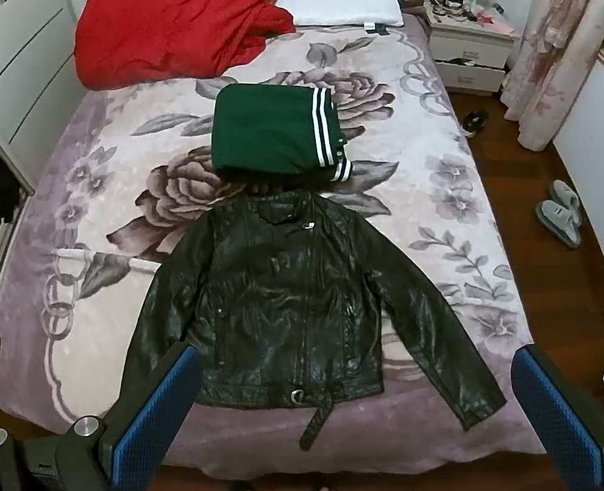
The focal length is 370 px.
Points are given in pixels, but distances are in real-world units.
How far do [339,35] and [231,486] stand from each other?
6.301 ft

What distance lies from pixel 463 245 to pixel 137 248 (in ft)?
2.945

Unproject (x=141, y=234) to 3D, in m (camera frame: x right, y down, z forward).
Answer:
(-0.459, -0.030, 0.990)

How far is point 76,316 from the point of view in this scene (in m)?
0.878

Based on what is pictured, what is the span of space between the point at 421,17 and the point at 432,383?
1.945m

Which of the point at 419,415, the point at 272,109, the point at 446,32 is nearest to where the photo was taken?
the point at 419,415

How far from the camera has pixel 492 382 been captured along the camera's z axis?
0.712m

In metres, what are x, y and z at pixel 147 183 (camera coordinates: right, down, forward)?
(-0.490, -0.189, 1.094)

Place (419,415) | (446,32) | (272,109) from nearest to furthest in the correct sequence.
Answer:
(419,415), (272,109), (446,32)

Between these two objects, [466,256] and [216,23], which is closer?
[466,256]

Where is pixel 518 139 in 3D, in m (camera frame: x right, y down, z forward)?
(1.299, -0.654, 1.922)

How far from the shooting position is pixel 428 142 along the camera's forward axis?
1.144 m

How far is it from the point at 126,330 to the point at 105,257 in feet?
0.792

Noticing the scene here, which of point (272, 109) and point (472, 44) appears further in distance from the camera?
point (472, 44)

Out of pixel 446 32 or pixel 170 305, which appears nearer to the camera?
pixel 170 305

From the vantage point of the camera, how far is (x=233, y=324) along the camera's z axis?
0.835m

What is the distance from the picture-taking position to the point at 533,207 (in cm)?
167.8

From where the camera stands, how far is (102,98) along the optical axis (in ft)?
4.560

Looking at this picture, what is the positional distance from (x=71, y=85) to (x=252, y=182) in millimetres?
1925

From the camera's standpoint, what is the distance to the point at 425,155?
1.111m

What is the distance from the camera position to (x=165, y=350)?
2.607 feet

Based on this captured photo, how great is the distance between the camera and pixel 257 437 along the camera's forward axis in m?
0.728

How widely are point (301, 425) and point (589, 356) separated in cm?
138.8
